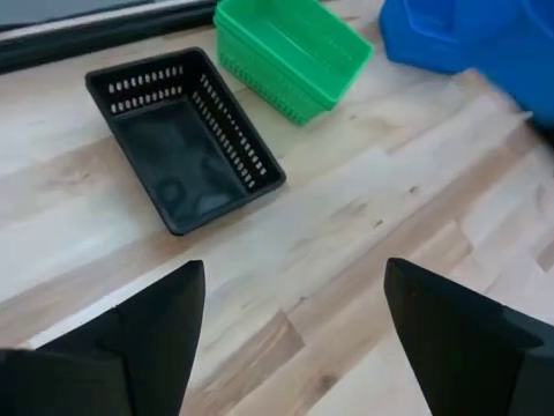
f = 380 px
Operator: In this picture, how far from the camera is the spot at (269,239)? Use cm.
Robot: I'd say 37.0 cm.
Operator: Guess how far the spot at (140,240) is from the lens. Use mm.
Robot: Maybe 322 mm.
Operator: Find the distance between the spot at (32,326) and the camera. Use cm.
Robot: Its depth is about 26.9 cm.
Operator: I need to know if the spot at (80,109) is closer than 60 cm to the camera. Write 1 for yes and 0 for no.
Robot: 1
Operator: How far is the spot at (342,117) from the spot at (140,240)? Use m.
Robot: About 0.289 m apart.
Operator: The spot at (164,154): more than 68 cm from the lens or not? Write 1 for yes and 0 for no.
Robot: 0
